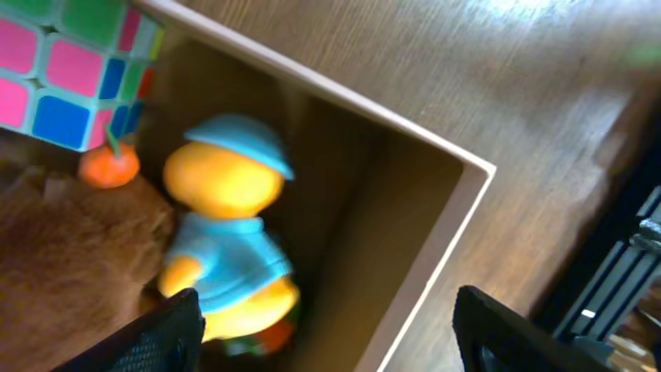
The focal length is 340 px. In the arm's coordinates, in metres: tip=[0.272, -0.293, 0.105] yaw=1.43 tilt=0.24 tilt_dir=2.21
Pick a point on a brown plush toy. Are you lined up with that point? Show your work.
Brown plush toy: at (86, 236)
Where the gripper would land: (296, 190)
Error right in the picture: about -0.085 m
Error up in the picture: about 0.005 m (measured parallel to the ground, though from here the point appears below the landing spot)
Picture right, in the arm's axes = (cos(yaw), sin(yaw)) = (cos(1.43), sin(1.43)) = (0.140, 0.990)
Picture up, in the arm's axes = (-sin(yaw), cos(yaw)) = (-0.990, 0.140)
Move = error right * picture right + error up * picture up = -0.085 * (0.140, 0.990) + 0.005 * (-0.990, 0.140) = (-0.017, -0.083) m
Goal = tip + move = (0.272, -0.293) + (-0.017, -0.083) = (0.255, -0.376) m
Distance to move = sqrt((-0.017)^2 + (-0.083)^2) = 0.085 m
Lined up (within 0.02 m)? 0.085 >= 0.02, so no
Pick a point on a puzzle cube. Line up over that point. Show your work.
Puzzle cube: at (22, 35)
Where the gripper would land: (296, 190)
Error right in the picture: about -0.091 m
Error up in the picture: about 0.075 m
Picture right, in the arm's axes = (cos(yaw), sin(yaw)) = (cos(1.43), sin(1.43)) = (0.140, 0.990)
Picture up, in the arm's axes = (-sin(yaw), cos(yaw)) = (-0.990, 0.140)
Move = error right * picture right + error up * picture up = -0.091 * (0.140, 0.990) + 0.075 * (-0.990, 0.140) = (-0.087, -0.080) m
Goal = tip + move = (0.272, -0.293) + (-0.087, -0.080) = (0.185, -0.373) m
Distance to move = sqrt((-0.087)^2 + (-0.080)^2) = 0.118 m
Already lined up (within 0.02 m)? 0.118 >= 0.02, so no
